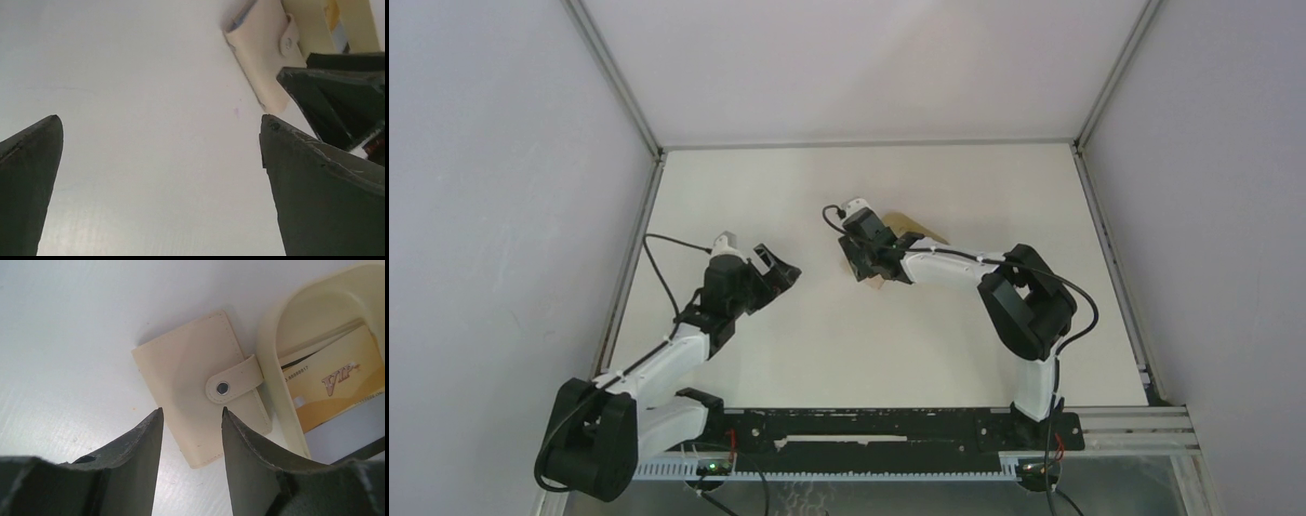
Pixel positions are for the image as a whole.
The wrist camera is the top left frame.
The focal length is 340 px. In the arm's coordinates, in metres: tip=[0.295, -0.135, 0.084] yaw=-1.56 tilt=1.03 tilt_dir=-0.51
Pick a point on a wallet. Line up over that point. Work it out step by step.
Wallet: at (257, 47)
Spot straight below the gripper: (81, 108)
Gap right in the picture ≈ 0.162 m
Gap up in the picture ≈ 0.043 m
Picture right, in the arm's axes = (cos(yaw), sin(yaw)) = (cos(-1.56), sin(-1.56)) = (0.011, -1.000)
Picture up, in the arm's axes = (-sin(yaw), cos(yaw)) = (1.000, 0.011)
Move = gap right × picture right + gap up × picture up = 0.162 × (0.011, -1.000) + 0.043 × (1.000, 0.011) = (0.045, -0.162) m
Target = tip + move = (0.295, -0.135) + (0.045, -0.162) = (0.340, -0.297) m
Distance to move = √(0.045² + (-0.162)²) = 0.168 m
Lined up before moving (within 0.02 m)? 0.168 ≥ 0.02, so no
